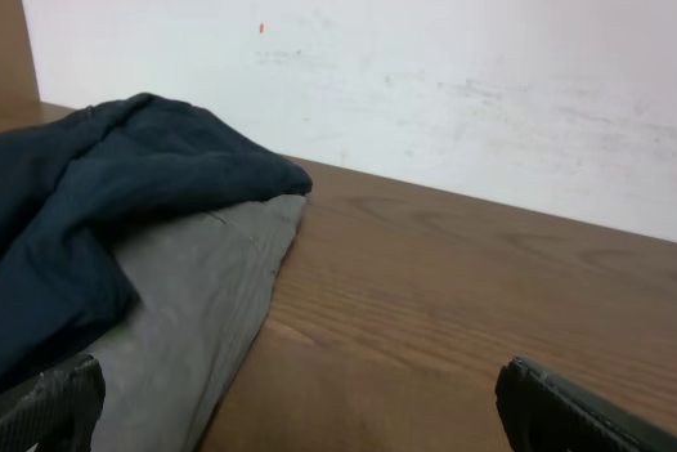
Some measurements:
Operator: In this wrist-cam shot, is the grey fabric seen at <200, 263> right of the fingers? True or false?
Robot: false
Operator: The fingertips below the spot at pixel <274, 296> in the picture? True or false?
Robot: true
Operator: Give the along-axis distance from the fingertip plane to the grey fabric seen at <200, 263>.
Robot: 191 mm
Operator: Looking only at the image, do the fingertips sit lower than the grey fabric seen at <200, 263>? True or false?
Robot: true
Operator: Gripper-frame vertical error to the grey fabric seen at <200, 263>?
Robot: 82 mm down
